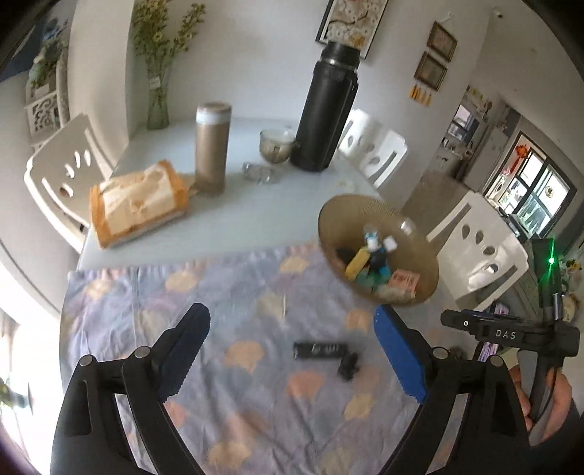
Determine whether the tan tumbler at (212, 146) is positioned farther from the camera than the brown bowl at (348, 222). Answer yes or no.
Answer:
no
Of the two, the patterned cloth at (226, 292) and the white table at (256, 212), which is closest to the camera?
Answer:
the patterned cloth
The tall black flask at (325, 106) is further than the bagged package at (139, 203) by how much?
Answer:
That's about 15.9 cm.
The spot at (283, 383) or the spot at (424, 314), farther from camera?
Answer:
The spot at (424, 314) is the more distant one.
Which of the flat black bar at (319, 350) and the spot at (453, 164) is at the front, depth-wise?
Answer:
Going with the flat black bar at (319, 350).
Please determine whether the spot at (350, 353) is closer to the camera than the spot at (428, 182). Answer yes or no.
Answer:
yes
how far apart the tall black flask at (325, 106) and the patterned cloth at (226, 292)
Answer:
My estimate is 47.8 cm.
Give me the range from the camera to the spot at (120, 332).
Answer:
I'd say 23.1 cm.
